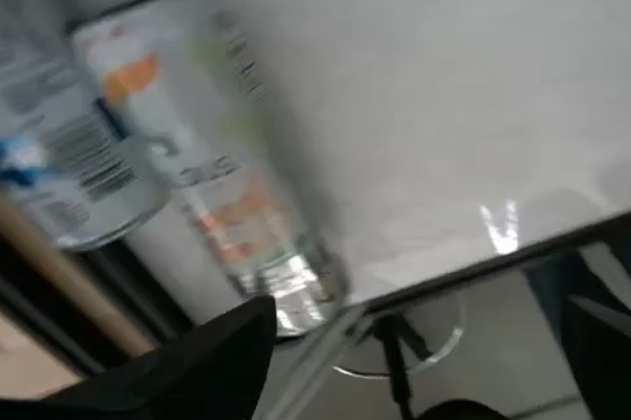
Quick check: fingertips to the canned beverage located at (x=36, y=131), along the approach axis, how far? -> About 6cm
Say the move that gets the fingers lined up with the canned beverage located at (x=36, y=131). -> 13cm to the left / 4cm up
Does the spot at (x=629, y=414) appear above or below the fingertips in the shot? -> Below
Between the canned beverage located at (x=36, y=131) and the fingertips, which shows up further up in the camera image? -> The canned beverage located at (x=36, y=131)
